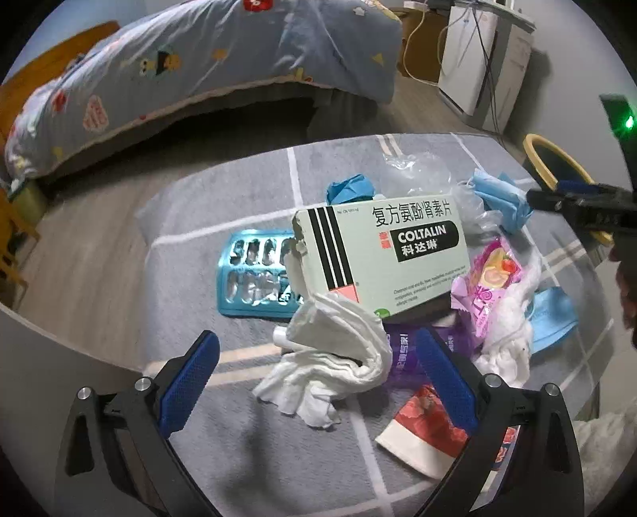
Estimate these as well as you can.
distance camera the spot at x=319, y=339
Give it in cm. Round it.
12 cm
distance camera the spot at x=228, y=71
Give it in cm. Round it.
45 cm
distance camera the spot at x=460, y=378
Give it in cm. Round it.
7 cm
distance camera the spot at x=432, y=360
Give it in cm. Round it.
9 cm
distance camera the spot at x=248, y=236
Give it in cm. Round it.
19 cm
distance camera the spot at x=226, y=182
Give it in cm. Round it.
24 cm
